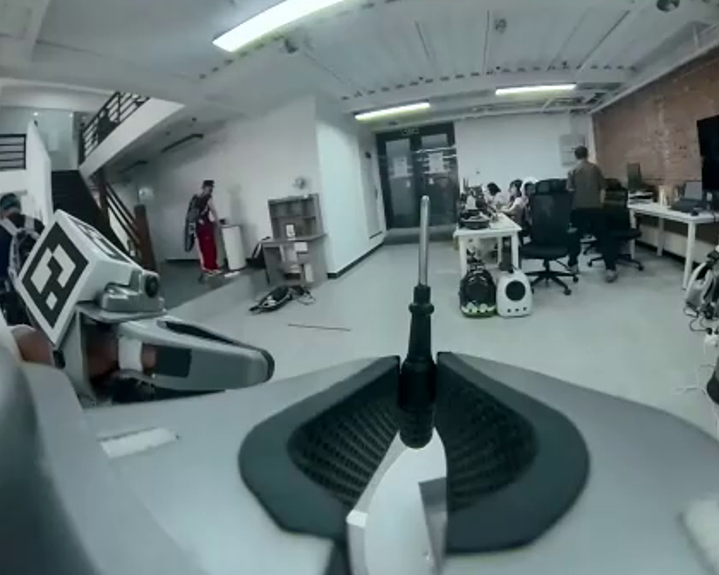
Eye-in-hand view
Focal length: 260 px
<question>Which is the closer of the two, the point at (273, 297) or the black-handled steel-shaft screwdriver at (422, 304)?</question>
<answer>black-handled steel-shaft screwdriver at (422, 304)</answer>
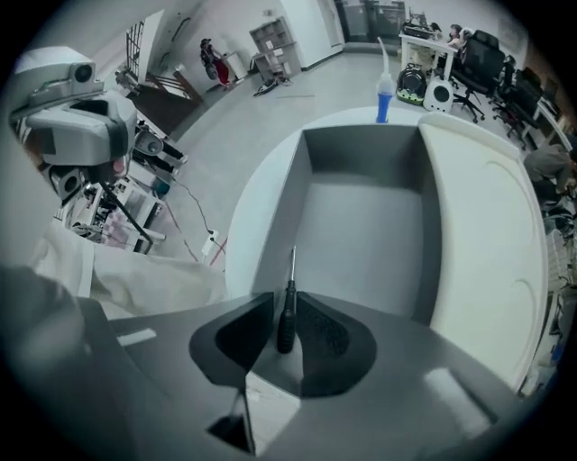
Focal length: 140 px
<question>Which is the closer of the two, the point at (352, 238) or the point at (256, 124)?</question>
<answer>point at (352, 238)</answer>
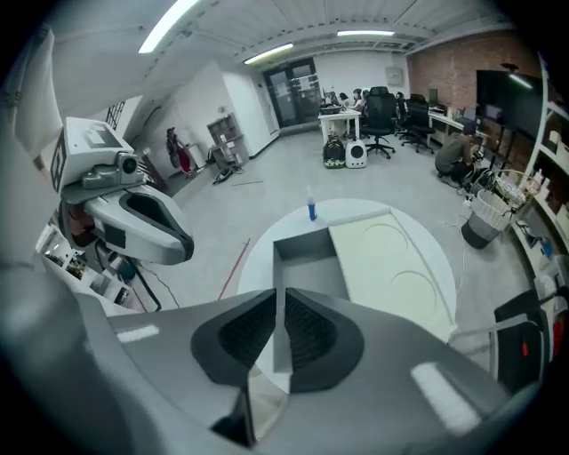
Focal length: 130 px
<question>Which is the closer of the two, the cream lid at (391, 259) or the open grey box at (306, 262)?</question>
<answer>cream lid</answer>
